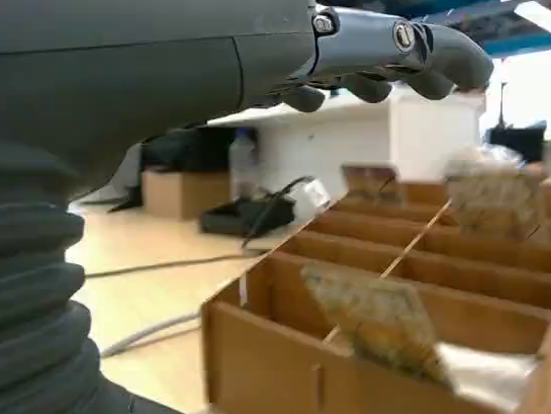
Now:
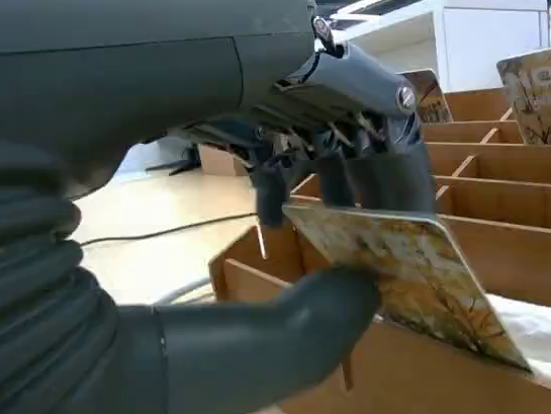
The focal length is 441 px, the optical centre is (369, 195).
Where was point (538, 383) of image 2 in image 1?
[455, 396]
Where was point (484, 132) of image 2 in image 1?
[429, 218]
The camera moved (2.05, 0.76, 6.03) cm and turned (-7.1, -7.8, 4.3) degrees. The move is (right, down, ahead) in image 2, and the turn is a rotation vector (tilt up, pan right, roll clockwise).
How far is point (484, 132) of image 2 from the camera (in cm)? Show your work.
Same point in image 1: (429, 218)
Lens distortion: small
Corrected for the turn = (429, 218) rotated by (7.1, 7.8, -4.3) degrees = (491, 156)
Parallax in y = 156 − 132 = 24 px
Pixels from centre = 156 − 195 = -39 px
Depth = (focal length × move down − pixels from centre × move ahead) ÷ parallax = (441 × 0.76 − (-39) × 6.03) ÷ 24 = (335.16 − (-235.17)) ÷ 24 = 570.33 ÷ 24 = 23.8 cm
